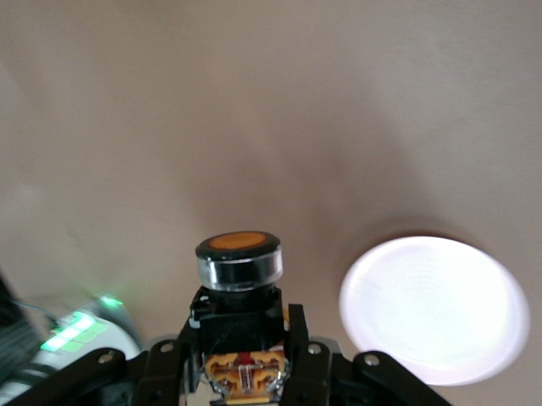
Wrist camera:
Prompt: What is the distance between the switch at column 239, row 271 and the pink plate at column 434, row 309, measured point to point in millimeters? Leave out the unit.
Response: 333

Prompt: What is the distance between the spot at column 344, row 318 and the spot at column 473, row 118, measured point to point in millimeters? Leave out the unit.
Response: 265

Prompt: What is the distance between the spot at column 495, row 36 and the spot at column 102, row 244, measured point to point in millimeters? Leave out the unit.
Response: 592

Prompt: What is the distance between the spot at column 295, row 87 and the spot at column 467, row 189, measured point to point in millimeters? Leave out the unit.
Response: 215

Prompt: Where along the depth axis is the switch at column 239, row 271, counting from the camera in millimeters? Leave out the unit.
Response: 126

Prompt: Depth to the pink plate at column 434, row 309, please. I need it in millimeters. Leave out the unit.
Response: 375

Prompt: Has the spot at column 344, row 318 got more than 640mm of space between it and the camera? Yes or no?
Response: no

Prompt: Looking at this photo, would you say the spot at column 102, row 244 is nearer to the camera than the spot at column 295, row 87? Yes or no?
Response: no

